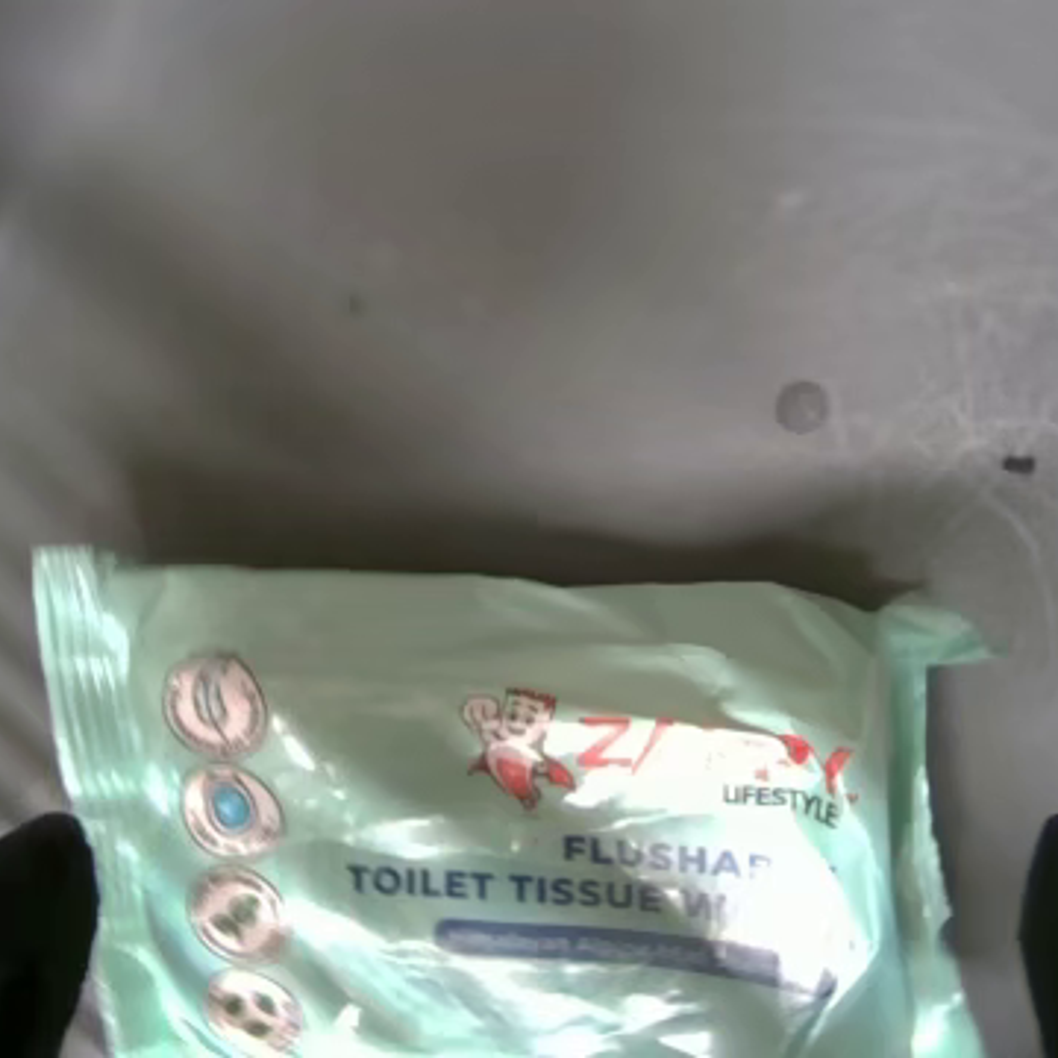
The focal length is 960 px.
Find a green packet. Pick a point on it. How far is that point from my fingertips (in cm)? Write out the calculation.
Where the fingertips would meet: pixel (532, 870), depth ≈ 9.5 cm
Green packet: pixel (509, 818), depth ≈ 11.6 cm
Ahead = object depth - fingertip depth = 11.6 - 9.5 = 2.1 cm
Right of the fingertips ≈ -0.3 cm
Down from the fingertips ≈ 0.1 cm
Straight-line distance = √(ahead² + right² + down²) = √(2.1² + (-0.3)² + 0.1²) = 2.1 cm
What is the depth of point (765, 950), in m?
0.113
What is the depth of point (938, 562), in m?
0.126
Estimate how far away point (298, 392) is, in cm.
13.7
